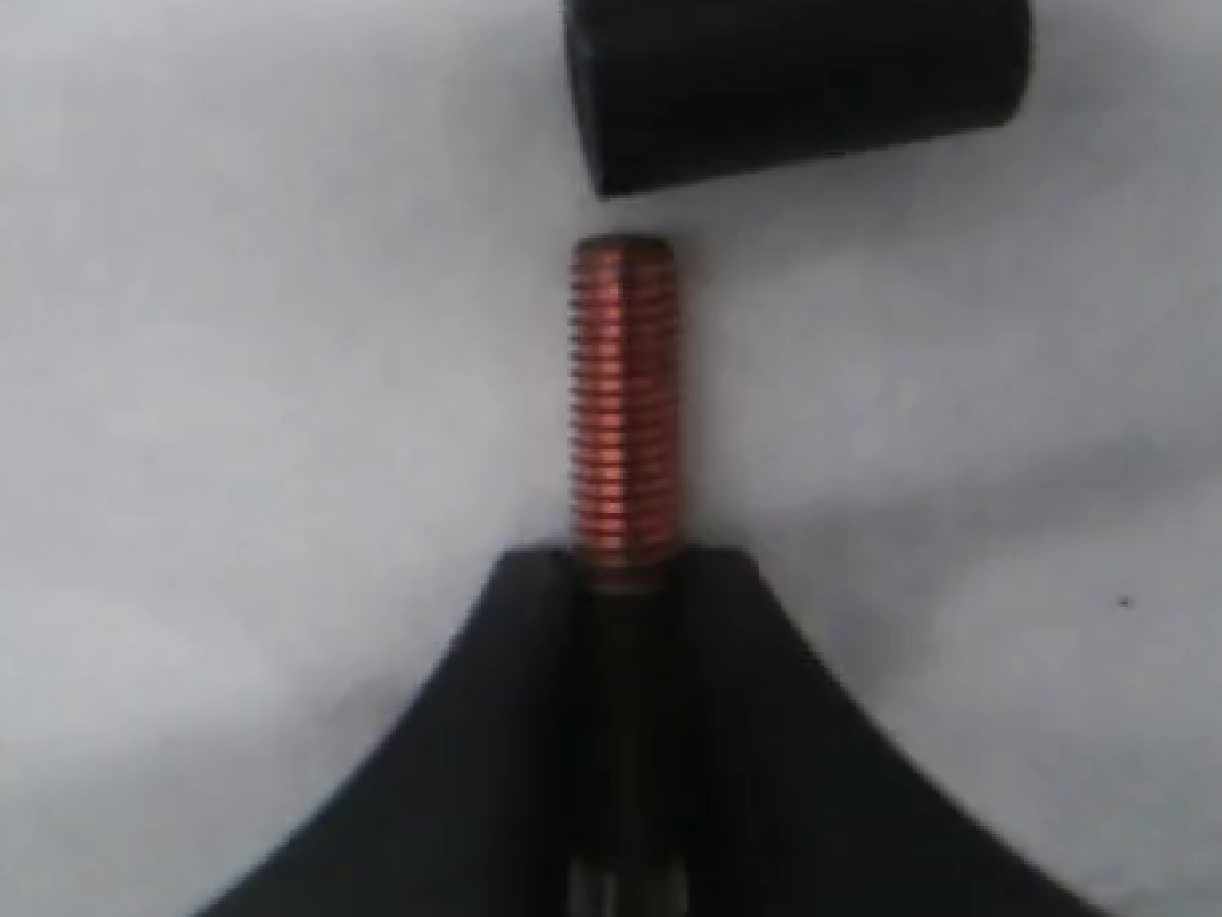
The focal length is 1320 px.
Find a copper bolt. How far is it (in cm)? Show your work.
Pixel: (624, 276)
Edge pixels: (627, 236), (627, 581)
Apparent size = 581 − 236 = 345 px
True size ≈ 2.9 cm
Distance = focal length × true size ÷ apparent size = 1320 × 2.9 ÷ 345 = 11.1 cm
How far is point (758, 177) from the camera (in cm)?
12.0
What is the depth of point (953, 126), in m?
0.106
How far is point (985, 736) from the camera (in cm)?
13.5
